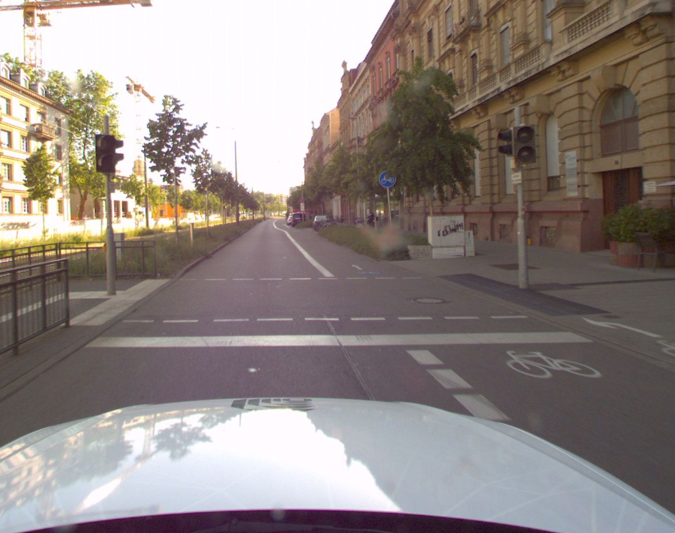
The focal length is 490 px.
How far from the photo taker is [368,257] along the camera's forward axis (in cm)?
1938

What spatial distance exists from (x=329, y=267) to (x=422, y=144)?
601 cm

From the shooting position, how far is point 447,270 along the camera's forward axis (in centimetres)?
1384

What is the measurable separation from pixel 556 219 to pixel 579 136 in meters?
3.21

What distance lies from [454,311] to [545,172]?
1357 cm

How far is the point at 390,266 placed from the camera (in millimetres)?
15487

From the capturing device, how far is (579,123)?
16805 millimetres

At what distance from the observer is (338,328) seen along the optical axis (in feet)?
22.7

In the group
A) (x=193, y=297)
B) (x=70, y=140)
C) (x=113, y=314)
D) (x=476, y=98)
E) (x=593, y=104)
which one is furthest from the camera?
(x=70, y=140)

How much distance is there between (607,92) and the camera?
15838 millimetres

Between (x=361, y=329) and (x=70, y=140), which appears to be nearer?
(x=361, y=329)

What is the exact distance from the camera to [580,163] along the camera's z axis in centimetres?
1698

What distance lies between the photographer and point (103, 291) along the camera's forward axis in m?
9.80

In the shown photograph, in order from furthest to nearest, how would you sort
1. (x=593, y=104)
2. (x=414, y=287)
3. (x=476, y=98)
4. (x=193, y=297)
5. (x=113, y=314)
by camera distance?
(x=476, y=98) → (x=593, y=104) → (x=414, y=287) → (x=193, y=297) → (x=113, y=314)

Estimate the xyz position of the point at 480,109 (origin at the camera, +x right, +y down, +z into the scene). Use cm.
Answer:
(635, -716, 2322)

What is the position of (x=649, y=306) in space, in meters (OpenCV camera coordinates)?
(4.68, 0.55, 8.49)

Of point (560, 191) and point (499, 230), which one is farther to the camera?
point (499, 230)

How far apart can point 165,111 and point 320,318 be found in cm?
1393

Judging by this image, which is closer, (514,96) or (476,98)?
(514,96)

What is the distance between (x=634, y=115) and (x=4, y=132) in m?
49.0

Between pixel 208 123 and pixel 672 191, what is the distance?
14821 mm

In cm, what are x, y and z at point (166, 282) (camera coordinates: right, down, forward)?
(-411, 39, 1127)

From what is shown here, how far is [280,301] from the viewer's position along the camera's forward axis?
29.2ft
